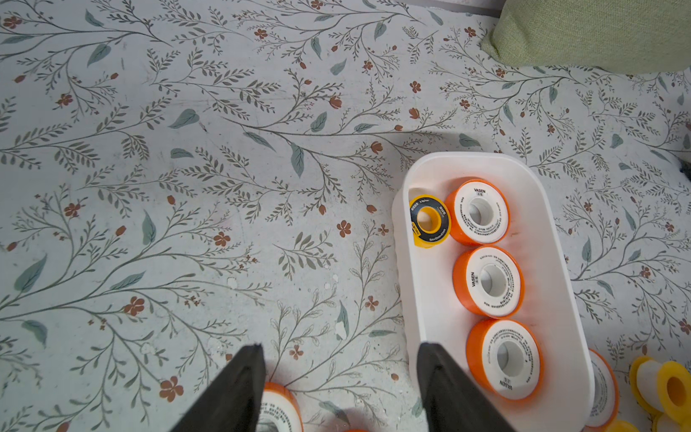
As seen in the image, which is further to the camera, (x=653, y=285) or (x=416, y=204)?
(x=653, y=285)

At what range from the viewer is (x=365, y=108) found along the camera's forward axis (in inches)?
13.66

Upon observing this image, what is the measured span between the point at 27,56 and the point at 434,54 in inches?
18.49

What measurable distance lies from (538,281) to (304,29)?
0.393 metres

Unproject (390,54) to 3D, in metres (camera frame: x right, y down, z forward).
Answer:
(0.061, -0.208, 0.373)

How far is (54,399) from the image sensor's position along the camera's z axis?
23.7 cm

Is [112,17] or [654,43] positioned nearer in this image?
[112,17]

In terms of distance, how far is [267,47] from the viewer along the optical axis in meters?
0.340

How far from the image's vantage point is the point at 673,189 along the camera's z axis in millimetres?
409

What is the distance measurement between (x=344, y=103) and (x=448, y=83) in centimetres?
15.5

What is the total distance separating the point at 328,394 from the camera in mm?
273

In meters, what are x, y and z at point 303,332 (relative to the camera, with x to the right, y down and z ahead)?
(-0.041, 0.105, 0.280)

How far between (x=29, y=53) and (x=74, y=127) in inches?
3.76

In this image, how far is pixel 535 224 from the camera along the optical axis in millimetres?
302

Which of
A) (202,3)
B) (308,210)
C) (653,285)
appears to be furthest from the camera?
(653,285)

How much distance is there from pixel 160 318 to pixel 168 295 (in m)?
0.019

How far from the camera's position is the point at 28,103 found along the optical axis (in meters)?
0.278

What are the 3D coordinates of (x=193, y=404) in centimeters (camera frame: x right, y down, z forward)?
(-3.6, 4.2, 7.0)

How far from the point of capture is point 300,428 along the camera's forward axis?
24.3cm

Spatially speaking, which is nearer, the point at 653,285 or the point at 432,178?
the point at 432,178

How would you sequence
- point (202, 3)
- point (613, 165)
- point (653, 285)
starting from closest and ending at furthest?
point (202, 3)
point (653, 285)
point (613, 165)

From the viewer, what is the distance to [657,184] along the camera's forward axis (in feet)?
1.335

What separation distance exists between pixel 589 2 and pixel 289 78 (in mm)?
363
